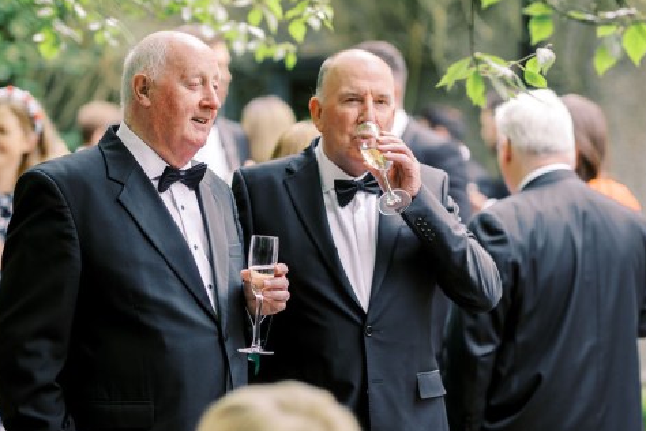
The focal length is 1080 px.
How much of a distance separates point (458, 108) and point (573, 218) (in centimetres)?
416

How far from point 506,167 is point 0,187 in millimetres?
2363

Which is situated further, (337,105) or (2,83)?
(2,83)

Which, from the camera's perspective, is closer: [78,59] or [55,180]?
[55,180]

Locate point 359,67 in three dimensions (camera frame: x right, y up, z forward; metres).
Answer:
(0.11, 0.45, 3.27)

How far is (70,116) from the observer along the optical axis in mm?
9758

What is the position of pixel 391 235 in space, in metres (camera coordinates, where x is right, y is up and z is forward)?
(0.21, -0.06, 3.29)

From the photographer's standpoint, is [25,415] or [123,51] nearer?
[25,415]

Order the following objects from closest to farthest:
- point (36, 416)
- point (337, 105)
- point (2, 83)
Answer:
point (36, 416), point (337, 105), point (2, 83)

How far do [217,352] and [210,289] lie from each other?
18cm

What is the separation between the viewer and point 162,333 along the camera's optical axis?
275cm

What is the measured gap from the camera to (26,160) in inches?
202

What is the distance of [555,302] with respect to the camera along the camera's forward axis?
13.1 ft

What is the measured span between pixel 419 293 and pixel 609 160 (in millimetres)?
4481

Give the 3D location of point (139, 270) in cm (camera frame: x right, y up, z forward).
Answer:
(-47, -14, 276)

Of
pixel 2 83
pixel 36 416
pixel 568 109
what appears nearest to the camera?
pixel 36 416

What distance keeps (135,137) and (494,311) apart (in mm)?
1656

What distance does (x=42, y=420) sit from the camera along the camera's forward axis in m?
2.65

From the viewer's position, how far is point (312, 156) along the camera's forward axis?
11.3 ft

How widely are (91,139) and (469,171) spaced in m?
2.42

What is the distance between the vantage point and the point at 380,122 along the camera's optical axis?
325cm

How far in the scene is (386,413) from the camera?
3172 mm

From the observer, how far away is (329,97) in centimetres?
332
